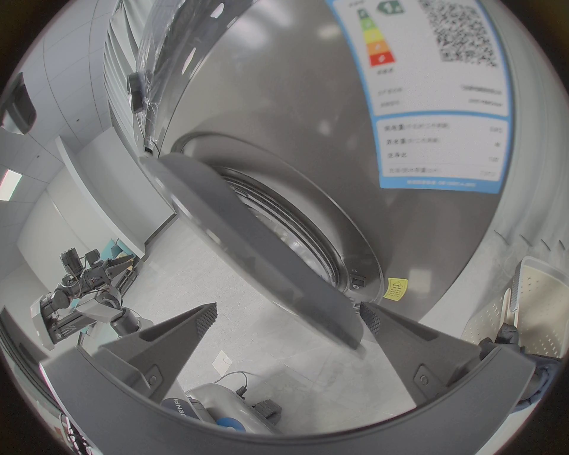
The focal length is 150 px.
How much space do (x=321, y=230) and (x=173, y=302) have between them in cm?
140.9

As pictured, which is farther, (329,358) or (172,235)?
(172,235)

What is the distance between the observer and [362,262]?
0.130 meters

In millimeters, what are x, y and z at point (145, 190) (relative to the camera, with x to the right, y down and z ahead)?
(-2671, -716, 2292)

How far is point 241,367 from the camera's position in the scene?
1.681 feet

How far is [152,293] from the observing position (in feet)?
4.005

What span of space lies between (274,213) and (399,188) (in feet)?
0.377

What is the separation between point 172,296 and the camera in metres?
1.067

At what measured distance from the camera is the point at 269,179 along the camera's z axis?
12.2 centimetres

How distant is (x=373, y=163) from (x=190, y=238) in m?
2.092

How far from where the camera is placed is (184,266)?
1.332m

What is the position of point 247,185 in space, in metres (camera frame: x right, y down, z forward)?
(-0.038, -0.043, 0.151)

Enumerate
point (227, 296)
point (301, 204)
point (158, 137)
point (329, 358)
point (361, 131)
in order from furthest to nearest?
point (227, 296) → point (329, 358) → point (158, 137) → point (301, 204) → point (361, 131)

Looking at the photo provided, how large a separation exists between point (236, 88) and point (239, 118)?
20 mm

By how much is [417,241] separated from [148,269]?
2.627 metres

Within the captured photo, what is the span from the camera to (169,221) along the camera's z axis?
2806 millimetres

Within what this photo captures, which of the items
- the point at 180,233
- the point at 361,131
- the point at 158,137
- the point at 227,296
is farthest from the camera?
the point at 180,233

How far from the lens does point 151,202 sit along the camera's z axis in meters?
2.426

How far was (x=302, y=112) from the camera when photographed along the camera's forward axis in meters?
0.065

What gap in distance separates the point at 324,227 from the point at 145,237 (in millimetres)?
3595

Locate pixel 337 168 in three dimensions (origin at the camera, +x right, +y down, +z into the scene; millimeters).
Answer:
(29, -32, 79)

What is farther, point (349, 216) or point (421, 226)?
point (349, 216)

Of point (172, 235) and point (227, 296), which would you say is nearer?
point (227, 296)
